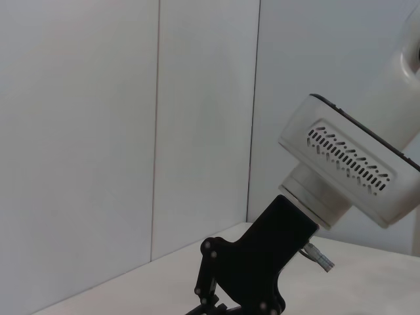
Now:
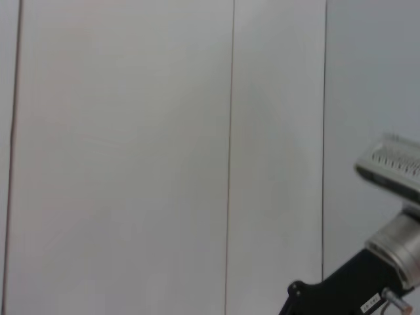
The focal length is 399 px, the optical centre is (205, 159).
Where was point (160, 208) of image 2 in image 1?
[80, 126]
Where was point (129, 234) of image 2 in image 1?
[45, 153]
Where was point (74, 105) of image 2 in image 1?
out of view
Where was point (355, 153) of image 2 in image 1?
[286, 76]
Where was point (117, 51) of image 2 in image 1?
out of view
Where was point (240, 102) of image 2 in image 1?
[170, 13]
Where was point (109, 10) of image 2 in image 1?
out of view
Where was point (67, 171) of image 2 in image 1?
out of view
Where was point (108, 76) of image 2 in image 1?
out of view
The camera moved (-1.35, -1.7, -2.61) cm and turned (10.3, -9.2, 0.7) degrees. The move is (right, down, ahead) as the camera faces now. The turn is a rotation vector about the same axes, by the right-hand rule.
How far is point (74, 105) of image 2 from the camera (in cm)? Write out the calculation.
In image 1: out of view, so can't triangulate
Depth by eye: about 50.2 cm
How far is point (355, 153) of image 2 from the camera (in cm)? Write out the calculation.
In image 1: (286, 76)
Lens distortion: small
With the camera's turn undone = (286, 76) rotated by (-10.3, 9.2, -0.7) degrees = (353, 146)
Shift in y = 146 - 153 = -7 px, too small to triangulate
Depth by eye: about 99.5 cm
